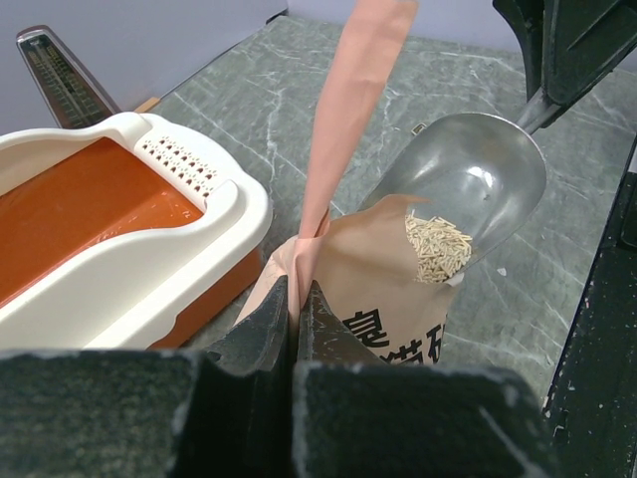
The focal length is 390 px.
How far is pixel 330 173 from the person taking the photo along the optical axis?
108 mm

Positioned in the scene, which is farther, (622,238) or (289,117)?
(289,117)

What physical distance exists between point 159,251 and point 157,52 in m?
0.561

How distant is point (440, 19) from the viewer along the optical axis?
0.708m

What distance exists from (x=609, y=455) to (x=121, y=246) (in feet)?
1.294

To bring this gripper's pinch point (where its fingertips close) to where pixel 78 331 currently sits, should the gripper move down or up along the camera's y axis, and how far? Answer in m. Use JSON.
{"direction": "down", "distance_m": 0.047}

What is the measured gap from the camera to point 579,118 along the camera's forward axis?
20.59 inches

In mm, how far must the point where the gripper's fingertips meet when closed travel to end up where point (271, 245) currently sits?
320

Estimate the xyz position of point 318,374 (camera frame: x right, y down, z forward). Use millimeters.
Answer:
(0, 11, 33)

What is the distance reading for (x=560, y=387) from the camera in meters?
0.325

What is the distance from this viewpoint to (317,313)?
0.106 meters

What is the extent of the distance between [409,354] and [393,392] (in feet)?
0.561

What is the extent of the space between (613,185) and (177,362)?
1.798 ft

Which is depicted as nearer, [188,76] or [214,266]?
[214,266]

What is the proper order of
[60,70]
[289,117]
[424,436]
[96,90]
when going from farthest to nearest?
[289,117], [96,90], [60,70], [424,436]

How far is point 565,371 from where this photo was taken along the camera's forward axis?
1.088 ft

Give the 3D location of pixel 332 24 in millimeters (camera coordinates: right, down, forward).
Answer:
(33, -449, 800)

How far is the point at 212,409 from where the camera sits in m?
0.042

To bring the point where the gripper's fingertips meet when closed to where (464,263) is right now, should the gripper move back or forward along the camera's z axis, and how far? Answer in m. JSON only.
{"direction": "forward", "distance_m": 0.061}

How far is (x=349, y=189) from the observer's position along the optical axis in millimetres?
502

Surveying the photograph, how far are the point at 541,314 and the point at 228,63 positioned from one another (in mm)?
694

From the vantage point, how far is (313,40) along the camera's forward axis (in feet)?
2.523

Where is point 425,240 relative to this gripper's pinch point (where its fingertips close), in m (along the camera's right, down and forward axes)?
(0.064, -0.018, 0.059)

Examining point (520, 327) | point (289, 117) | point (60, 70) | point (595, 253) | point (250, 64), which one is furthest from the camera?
point (250, 64)

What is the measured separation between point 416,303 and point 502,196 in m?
0.095

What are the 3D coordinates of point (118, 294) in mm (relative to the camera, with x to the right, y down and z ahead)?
(-149, 39, 290)

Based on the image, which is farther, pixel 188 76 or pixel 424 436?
pixel 188 76
